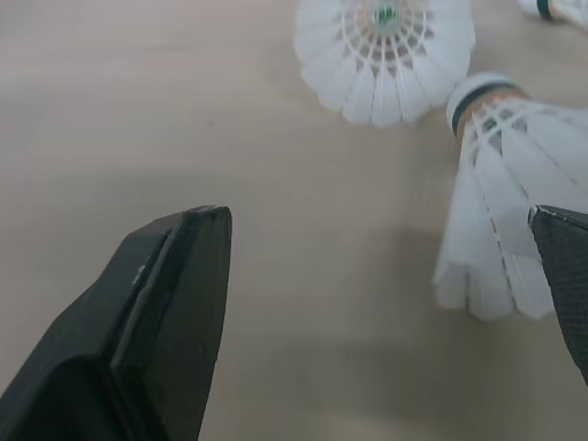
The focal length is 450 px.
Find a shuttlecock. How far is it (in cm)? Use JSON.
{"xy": [386, 29], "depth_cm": 18.3}
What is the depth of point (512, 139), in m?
0.129
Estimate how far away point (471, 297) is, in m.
0.120
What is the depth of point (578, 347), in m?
0.082
